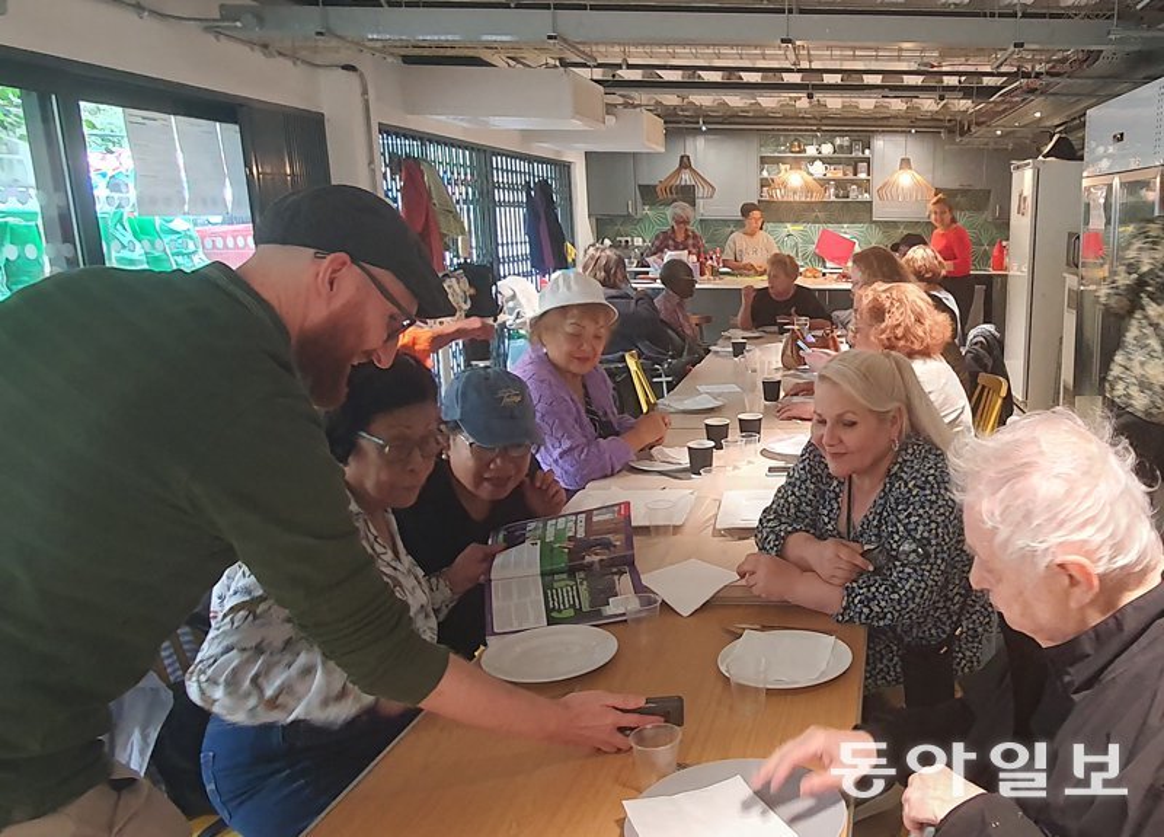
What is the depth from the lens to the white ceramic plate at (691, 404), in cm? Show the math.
Opposite edges: (658, 403), (723, 403)
Actual size across the view ≈ 28.7 cm
Apparent size = 723 - 658 = 65 px
Focal length ≈ 900 px
Distance = focal length * actual size / apparent size = 900 * 28.7 / 65 = 397.4 cm
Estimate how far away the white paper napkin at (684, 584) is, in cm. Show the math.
Opposite edges: (677, 613), (734, 571)
Actual size across the view ≈ 15.7 cm
Apparent size = sqrt((734 - 677)^2 + (613 - 571)^2) = 71 px
Distance = focal length * actual size / apparent size = 900 * 15.7 / 71 = 199.0 cm
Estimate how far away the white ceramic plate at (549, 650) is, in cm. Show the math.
Opposite edges: (481, 665), (618, 643)
Actual size across the view ≈ 26.4 cm
Apparent size = sqrt((618 - 481)^2 + (665 - 643)^2) = 139 px
Distance = focal length * actual size / apparent size = 900 * 26.4 / 139 = 170.9 cm
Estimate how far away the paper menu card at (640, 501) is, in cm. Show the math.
Opposite edges: (565, 506), (691, 509)
Actual size across the view ≈ 36.6 cm
Apparent size = sqrt((691 - 565)^2 + (509 - 506)^2) = 126 px
Distance = focal length * actual size / apparent size = 900 * 36.6 / 126 = 261.4 cm
